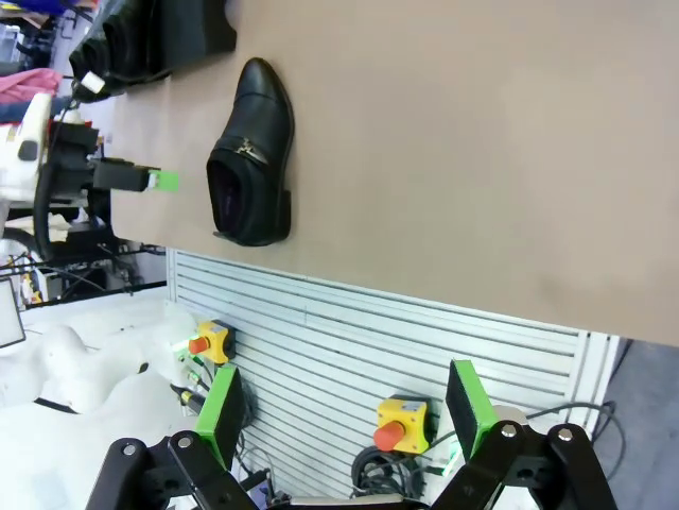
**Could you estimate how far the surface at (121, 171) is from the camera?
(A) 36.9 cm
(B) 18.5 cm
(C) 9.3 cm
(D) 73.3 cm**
A

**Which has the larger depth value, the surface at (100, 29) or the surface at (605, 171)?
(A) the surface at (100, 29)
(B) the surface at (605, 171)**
A

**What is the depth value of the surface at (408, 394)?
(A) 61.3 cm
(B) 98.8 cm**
A

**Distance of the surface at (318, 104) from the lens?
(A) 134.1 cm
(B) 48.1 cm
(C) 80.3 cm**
B

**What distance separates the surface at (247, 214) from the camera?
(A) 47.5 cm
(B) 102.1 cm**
A

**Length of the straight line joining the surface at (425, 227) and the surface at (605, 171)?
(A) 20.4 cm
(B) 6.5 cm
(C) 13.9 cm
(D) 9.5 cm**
A

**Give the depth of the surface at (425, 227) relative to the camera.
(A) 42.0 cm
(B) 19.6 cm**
A

